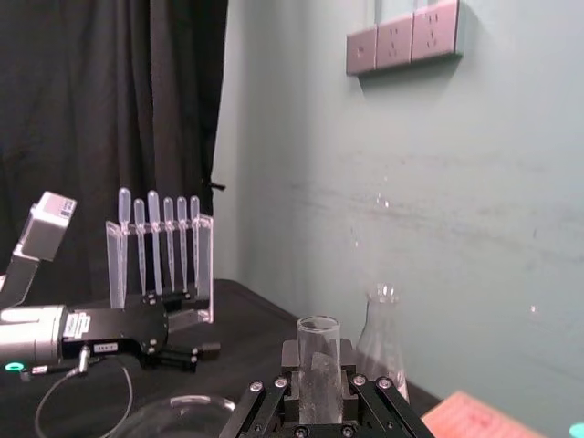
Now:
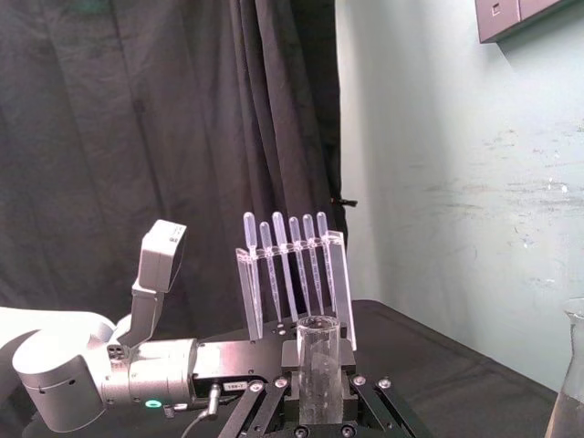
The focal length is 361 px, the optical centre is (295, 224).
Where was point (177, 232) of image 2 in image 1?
[68, 206]
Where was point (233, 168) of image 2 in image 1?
[98, 131]
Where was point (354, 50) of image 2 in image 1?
[242, 41]
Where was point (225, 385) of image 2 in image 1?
[95, 347]
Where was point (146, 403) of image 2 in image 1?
[6, 366]
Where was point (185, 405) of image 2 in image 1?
[45, 368]
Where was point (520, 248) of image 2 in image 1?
[353, 246]
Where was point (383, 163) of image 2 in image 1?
[255, 155]
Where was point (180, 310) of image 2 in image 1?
hidden
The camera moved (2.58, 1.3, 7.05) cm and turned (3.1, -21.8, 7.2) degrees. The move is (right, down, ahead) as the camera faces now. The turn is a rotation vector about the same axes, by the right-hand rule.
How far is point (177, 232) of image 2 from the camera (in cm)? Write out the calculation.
Match in image 1: (68, 206)
Lens distortion: small
With the camera's turn undone = (68, 206) rotated by (-3.1, 21.8, -7.2) degrees = (229, 244)
Shift in x = 229 - 177 = 52 px
Pixels from centre = 229 - 295 = -66 px
Depth = (focal length * move right - pixels from centre * move ahead) / shift = (361 * 2.58 - (-66) * 7.05) / 52 = (931.38 - (-465.3)) / 52 = 1396.68 / 52 = 26.9 cm
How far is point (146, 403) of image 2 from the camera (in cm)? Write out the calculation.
Match in image 1: (6, 366)
Lens distortion: small
With the camera's turn undone = (6, 366) rotated by (-3.1, 21.8, -7.2) degrees = (198, 383)
Shift in x = 198 - 146 = 52 px
Pixels from centre = 198 - 295 = -97 px
Depth = (focal length * move right - pixels from centre * move ahead) / shift = (361 * 2.58 - (-97) * 7.05) / 52 = (931.38 - (-683.85)) / 52 = 1615.23 / 52 = 31.1 cm
